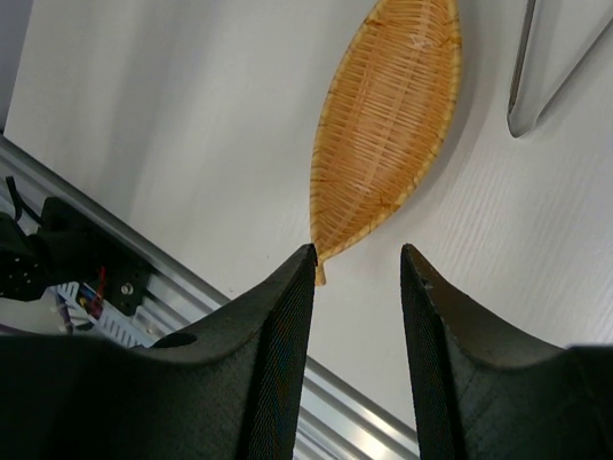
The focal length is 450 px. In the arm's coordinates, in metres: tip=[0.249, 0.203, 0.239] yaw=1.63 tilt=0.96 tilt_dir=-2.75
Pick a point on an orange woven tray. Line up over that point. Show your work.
Orange woven tray: pixel (392, 94)
Going straight down, the gripper lands at: (475, 218)
Gap right in the picture: about -0.067 m
Gap up in the picture: about 0.102 m
Picture right, in the arm's axes = (cos(yaw), sin(yaw)) = (cos(1.63), sin(1.63)) = (-0.059, 0.998)
Picture up, in the arm's axes = (-sin(yaw), cos(yaw)) = (-0.998, -0.059)
Move = gap right * picture right + gap up * picture up = -0.067 * (-0.059, 0.998) + 0.102 * (-0.998, -0.059) = (-0.098, -0.073) m
New position = tip + move = (0.249, 0.203) + (-0.098, -0.073) = (0.151, 0.130) m
Length of the move = sqrt((-0.098)^2 + (-0.073)^2) = 0.122 m
Lined up already (within 0.02 m)? 0.122 >= 0.02, so no
